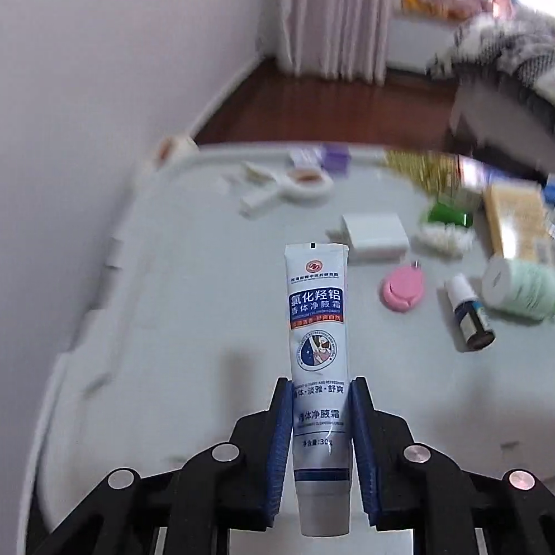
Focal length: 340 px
Q: To pick up the white-and-blue cream tube, how wide is it across?
A: Around 0.018 metres.
Q: What's the distance from my viewpoint to the white-and-blue cream tube?
A: Around 0.118 metres.
